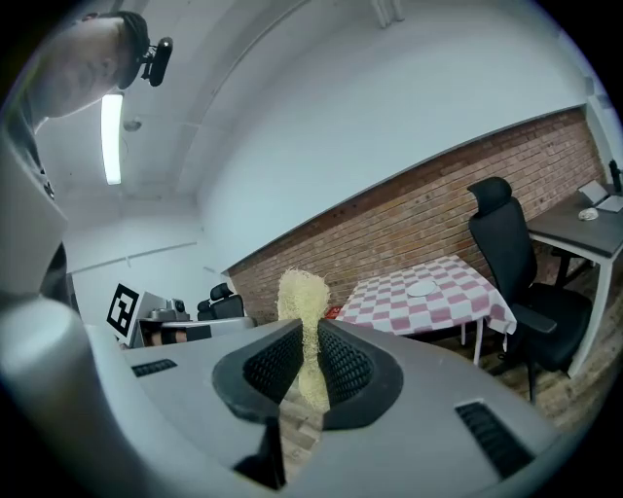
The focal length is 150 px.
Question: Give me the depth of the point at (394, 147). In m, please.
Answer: 0.79 m

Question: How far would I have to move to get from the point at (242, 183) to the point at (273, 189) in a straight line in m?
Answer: 0.54 m

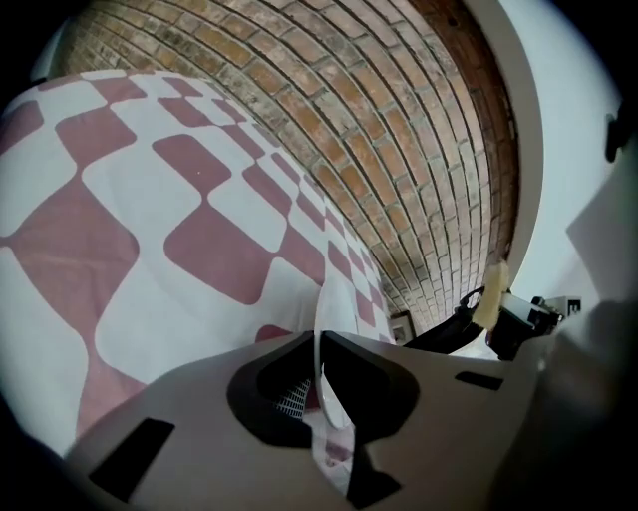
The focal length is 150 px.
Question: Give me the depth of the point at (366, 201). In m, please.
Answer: 0.44 m

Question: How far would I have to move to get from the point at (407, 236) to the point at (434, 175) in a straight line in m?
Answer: 0.23 m

